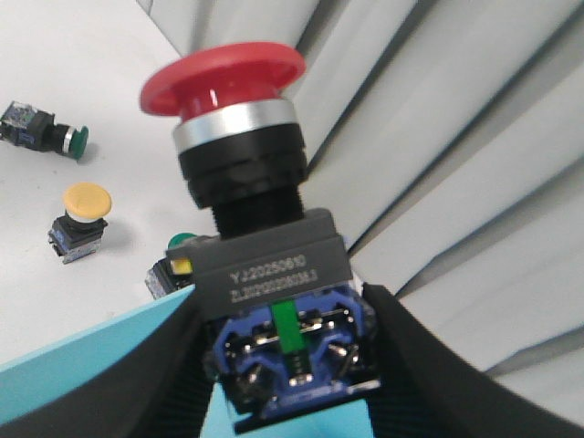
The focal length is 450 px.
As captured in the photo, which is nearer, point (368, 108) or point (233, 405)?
point (233, 405)

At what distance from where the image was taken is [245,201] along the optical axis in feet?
0.34

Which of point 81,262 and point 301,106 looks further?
point 301,106

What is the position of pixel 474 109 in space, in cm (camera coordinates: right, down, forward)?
(17.9, -9.6, 43.7)

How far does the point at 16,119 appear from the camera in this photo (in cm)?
45.2

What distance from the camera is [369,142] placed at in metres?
0.52

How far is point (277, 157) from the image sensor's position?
0.341ft

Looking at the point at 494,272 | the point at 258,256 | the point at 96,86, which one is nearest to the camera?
the point at 258,256

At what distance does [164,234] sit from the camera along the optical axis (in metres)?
0.50

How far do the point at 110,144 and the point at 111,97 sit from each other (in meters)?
0.09

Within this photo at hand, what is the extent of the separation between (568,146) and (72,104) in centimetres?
52.8

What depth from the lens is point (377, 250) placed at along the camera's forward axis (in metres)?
0.57

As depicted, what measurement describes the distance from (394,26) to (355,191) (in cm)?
19.2

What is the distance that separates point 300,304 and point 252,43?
5.8 centimetres

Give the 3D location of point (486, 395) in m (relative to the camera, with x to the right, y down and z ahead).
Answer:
(0.030, 0.029, 0.070)

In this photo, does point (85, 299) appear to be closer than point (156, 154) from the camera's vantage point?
Yes

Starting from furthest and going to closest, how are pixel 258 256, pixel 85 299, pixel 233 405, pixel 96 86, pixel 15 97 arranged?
pixel 96 86
pixel 15 97
pixel 85 299
pixel 258 256
pixel 233 405

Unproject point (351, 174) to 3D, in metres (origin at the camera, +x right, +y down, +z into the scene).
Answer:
(0.077, -0.041, 0.553)

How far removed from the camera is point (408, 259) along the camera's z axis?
21.08 inches

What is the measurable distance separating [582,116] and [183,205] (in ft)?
1.34

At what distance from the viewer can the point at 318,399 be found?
0.09 m

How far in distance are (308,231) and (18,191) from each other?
0.43 metres

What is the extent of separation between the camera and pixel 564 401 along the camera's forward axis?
45.9 centimetres
